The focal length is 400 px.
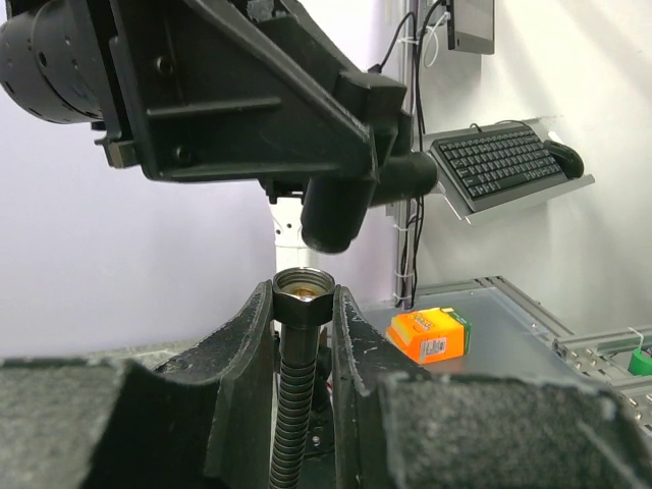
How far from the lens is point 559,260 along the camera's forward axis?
3.531 ft

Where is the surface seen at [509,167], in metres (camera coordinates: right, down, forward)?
(0.346, -0.148, 0.740)

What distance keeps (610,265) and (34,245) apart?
1.402 m

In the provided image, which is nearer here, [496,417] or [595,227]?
[496,417]

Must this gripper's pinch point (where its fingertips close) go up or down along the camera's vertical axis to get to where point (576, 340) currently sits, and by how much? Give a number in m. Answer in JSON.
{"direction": "down", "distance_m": 0.154}

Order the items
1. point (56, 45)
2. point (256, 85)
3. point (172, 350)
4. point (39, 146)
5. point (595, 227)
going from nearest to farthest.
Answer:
point (256, 85), point (56, 45), point (39, 146), point (172, 350), point (595, 227)

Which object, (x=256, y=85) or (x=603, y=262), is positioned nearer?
(x=256, y=85)

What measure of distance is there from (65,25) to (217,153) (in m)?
0.086

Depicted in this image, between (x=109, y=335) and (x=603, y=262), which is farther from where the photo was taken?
(x=603, y=262)

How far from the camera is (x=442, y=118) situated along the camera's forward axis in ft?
2.904

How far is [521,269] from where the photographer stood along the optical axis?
3.486 feet

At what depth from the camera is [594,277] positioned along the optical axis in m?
1.113

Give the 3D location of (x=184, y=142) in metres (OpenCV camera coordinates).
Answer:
(-0.052, -0.039, 0.147)

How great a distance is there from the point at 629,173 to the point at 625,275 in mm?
302

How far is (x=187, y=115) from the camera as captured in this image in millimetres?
136

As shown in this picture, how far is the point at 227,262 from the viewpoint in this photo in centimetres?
82.8

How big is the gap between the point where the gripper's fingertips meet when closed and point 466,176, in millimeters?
596

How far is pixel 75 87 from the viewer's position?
0.561 ft

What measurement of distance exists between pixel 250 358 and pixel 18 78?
19.9 centimetres

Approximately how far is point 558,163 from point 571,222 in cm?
29.4

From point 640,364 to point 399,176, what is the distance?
0.756 metres

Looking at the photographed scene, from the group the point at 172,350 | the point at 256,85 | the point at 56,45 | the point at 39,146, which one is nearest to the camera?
the point at 256,85

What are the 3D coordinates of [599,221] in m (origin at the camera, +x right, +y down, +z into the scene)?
(0.735, -0.068, 1.055)

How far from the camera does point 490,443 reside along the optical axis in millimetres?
30

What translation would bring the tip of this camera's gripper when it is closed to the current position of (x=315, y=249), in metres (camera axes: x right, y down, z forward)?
(0.002, -0.017, 0.001)

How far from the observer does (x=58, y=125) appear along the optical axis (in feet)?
2.249

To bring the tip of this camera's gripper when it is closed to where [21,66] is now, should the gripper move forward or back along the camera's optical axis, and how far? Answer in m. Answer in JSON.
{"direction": "forward", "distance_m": 0.034}
